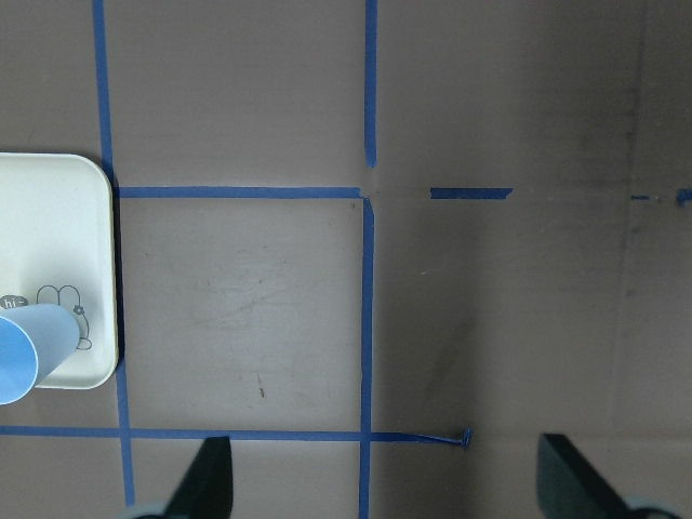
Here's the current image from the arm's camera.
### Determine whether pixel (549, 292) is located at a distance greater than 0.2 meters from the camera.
Yes.

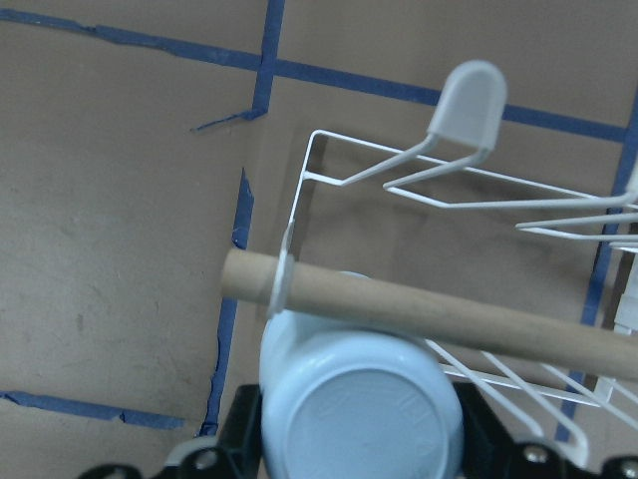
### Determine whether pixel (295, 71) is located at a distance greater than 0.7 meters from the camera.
No.

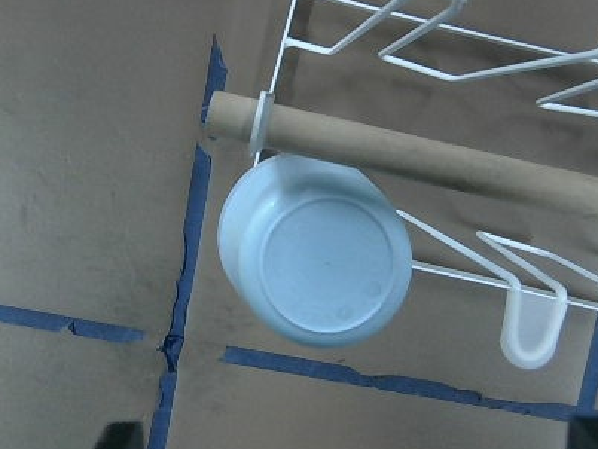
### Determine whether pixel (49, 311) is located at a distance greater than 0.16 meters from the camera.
Yes.

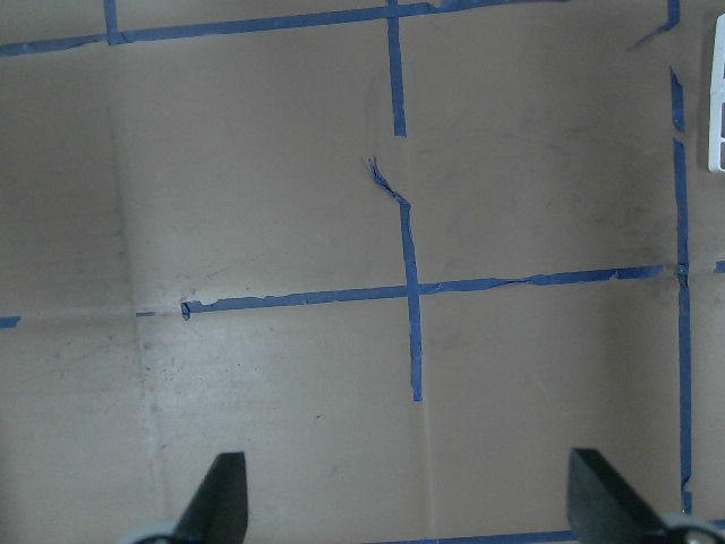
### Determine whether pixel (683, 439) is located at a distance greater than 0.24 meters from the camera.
Yes.

